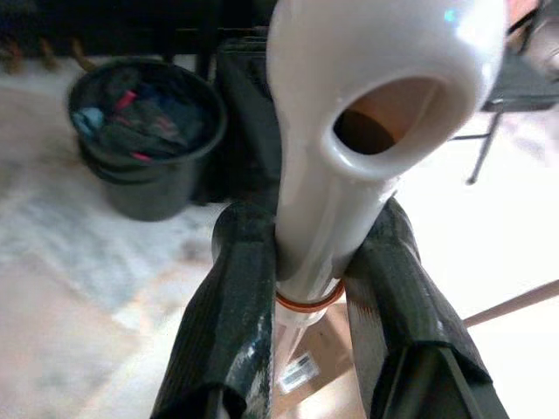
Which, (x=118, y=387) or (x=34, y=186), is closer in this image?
(x=118, y=387)

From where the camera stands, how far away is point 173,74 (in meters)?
0.752

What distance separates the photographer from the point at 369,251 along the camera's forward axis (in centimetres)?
7.4

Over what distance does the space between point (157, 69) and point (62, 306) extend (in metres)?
0.520

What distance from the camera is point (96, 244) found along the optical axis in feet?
2.557

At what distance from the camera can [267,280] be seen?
6.7cm

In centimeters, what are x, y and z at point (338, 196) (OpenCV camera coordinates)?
(1.0, -0.2, 6.3)

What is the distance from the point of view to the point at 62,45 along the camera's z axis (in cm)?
92.1

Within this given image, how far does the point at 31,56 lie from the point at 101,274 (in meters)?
0.634

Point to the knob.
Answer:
(383, 95)

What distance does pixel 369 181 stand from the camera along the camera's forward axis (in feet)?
0.200

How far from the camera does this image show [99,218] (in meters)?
0.815

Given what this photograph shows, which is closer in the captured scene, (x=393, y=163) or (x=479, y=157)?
(x=393, y=163)

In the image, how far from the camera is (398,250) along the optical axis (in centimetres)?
7.1

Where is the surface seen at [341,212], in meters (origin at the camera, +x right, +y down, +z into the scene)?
(0.011, 0.001, 0.067)

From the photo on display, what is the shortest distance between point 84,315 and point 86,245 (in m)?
0.159

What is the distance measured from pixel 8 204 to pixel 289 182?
0.936 metres

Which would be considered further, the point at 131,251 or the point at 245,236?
the point at 131,251
